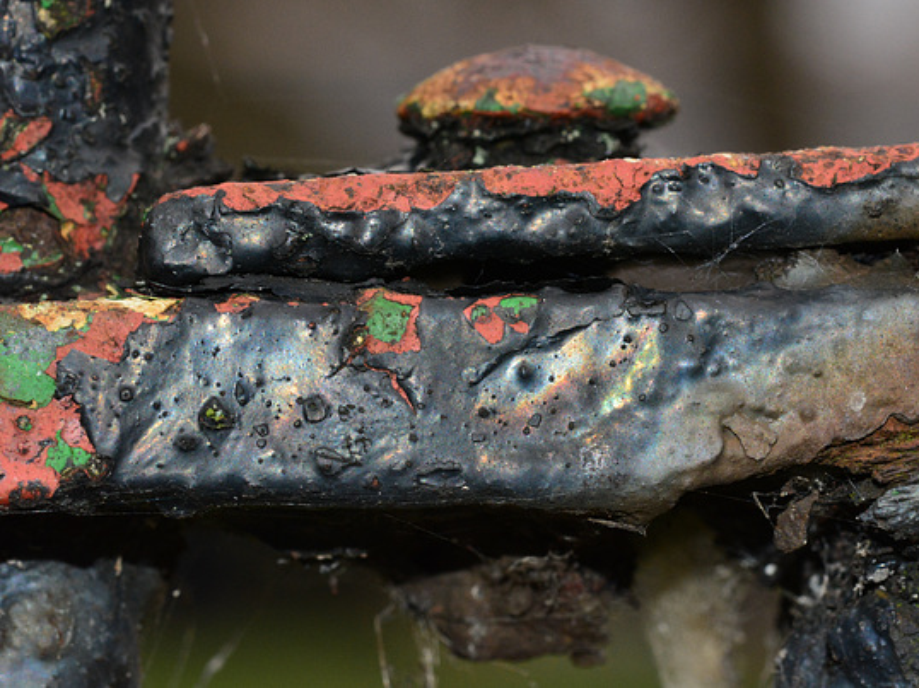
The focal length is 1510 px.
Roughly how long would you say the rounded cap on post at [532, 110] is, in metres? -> ~0.022 metres.
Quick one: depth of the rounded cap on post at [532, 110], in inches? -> ~4.6 inches.
